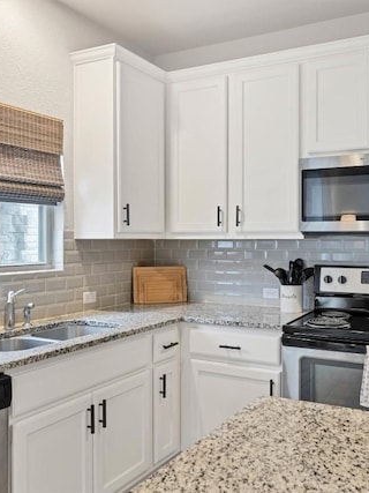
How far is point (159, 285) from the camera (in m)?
3.467
